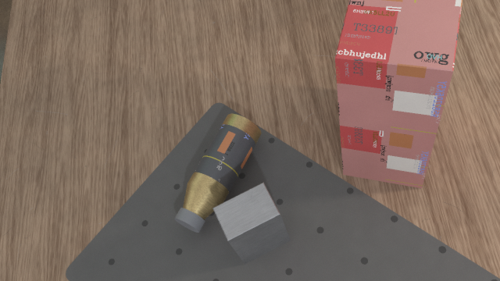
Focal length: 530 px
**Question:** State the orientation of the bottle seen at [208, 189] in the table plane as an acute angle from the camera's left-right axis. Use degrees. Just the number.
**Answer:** 62

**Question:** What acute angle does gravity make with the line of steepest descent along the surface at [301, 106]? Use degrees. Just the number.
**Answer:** 90

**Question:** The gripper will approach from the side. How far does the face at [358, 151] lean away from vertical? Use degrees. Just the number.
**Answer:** 0

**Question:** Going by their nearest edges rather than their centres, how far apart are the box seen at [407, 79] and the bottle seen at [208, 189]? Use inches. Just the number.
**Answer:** 3.8

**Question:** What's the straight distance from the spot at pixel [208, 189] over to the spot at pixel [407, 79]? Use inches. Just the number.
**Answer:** 9.8

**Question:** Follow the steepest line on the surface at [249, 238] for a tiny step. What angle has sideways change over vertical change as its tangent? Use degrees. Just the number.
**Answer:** 0

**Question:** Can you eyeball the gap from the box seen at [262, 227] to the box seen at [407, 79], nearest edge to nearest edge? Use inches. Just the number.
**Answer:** 3.3

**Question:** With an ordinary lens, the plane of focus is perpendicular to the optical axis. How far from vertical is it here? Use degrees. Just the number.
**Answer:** 61

